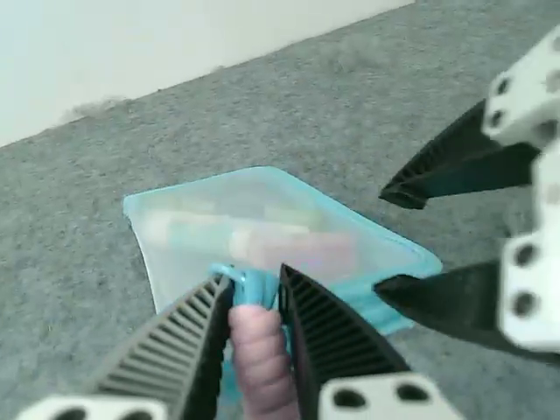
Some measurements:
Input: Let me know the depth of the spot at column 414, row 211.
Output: 303 millimetres
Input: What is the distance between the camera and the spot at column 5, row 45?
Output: 358 millimetres
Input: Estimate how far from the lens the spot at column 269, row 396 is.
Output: 99 millimetres
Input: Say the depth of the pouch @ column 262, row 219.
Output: 291 millimetres
